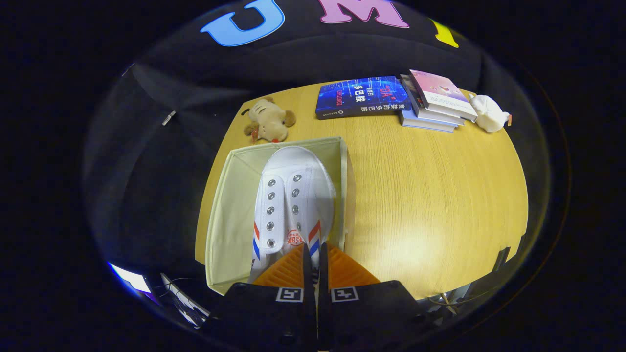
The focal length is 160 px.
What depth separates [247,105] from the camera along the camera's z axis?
64.9 cm

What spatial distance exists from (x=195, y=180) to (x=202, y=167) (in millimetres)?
99

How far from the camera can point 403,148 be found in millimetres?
346

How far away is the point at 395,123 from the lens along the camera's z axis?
380 millimetres

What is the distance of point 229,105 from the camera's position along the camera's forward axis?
719 millimetres

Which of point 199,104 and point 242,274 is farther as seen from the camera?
point 199,104

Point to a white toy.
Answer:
[489,113]

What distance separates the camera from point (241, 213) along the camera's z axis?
25.8cm

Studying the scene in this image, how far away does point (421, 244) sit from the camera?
24.7 centimetres

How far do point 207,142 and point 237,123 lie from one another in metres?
0.36

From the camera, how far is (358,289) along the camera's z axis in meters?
0.06

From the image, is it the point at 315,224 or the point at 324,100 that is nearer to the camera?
the point at 315,224

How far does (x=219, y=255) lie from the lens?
0.625 ft

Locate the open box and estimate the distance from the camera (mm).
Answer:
[230,205], 234 mm

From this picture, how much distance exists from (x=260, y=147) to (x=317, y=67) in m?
0.58

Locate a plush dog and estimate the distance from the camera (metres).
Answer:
[269, 120], 0.436 metres

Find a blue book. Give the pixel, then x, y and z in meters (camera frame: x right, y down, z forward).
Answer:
(359, 97), at (0.117, -0.272, 0.379)

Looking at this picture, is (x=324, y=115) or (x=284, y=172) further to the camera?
(x=324, y=115)

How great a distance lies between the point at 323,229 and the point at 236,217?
17.9cm

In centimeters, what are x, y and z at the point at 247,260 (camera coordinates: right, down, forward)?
(-13.1, 16.9, 24.7)

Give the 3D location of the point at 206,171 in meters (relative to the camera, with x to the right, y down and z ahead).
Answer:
(-0.668, -0.077, 0.799)
